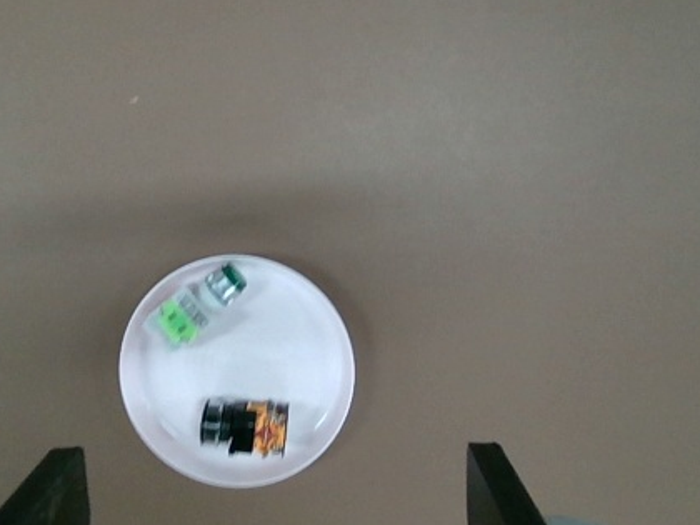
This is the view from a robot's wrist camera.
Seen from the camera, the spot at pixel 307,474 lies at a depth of 53.6 centimetres.
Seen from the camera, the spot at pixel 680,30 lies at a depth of 49.2 centimetres.
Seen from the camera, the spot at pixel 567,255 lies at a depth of 51.4 centimetres.
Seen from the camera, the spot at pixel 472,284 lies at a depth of 51.6 centimetres.
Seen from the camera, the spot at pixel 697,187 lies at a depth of 50.9 centimetres.
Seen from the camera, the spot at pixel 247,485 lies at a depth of 51.5 centimetres.
